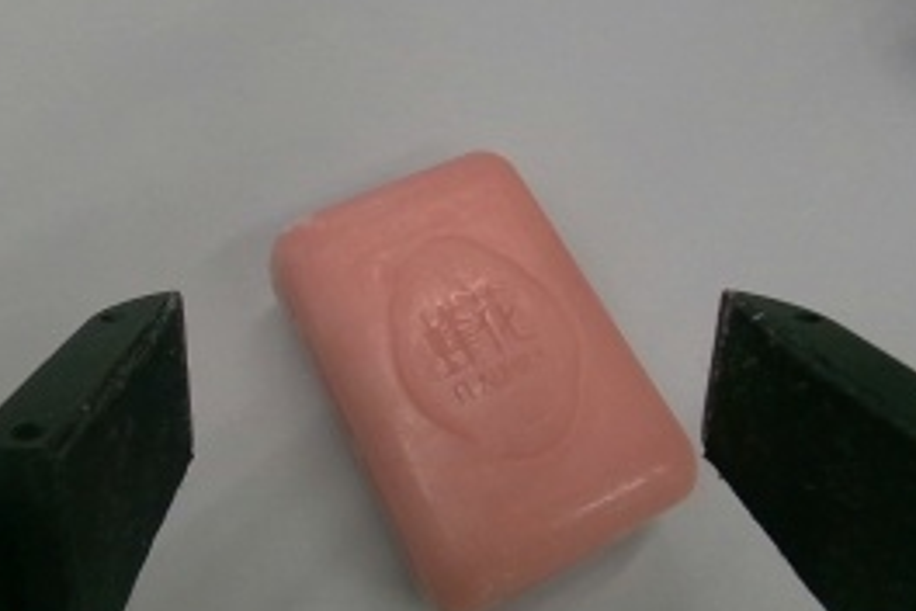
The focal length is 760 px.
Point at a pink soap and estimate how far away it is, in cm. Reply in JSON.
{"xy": [518, 439], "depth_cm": 12.7}
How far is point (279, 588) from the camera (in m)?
0.141
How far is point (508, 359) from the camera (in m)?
0.132
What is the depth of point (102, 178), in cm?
17.4
